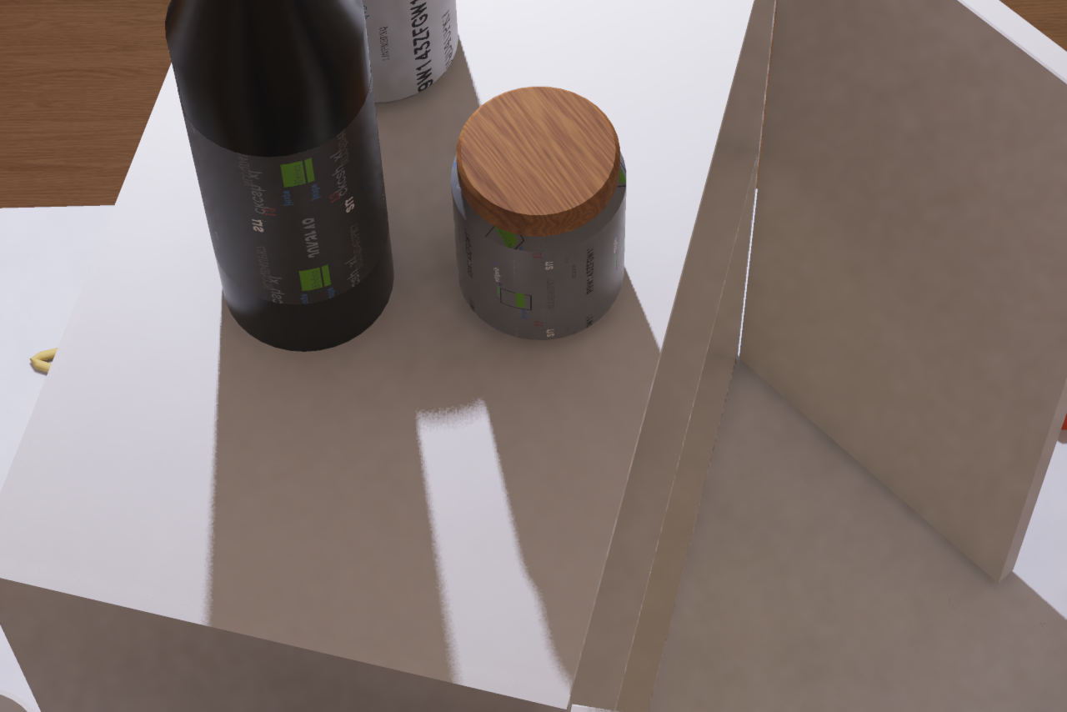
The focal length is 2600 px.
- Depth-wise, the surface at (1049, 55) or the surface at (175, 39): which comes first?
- The surface at (175, 39), by the look of it.
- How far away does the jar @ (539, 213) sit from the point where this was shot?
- Roughly 105.1 centimeters.
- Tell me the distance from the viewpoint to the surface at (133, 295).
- It's about 114.8 centimeters away.
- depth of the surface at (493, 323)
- Roughly 112.7 centimeters.
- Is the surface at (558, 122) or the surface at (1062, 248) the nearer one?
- That would be the surface at (558, 122).
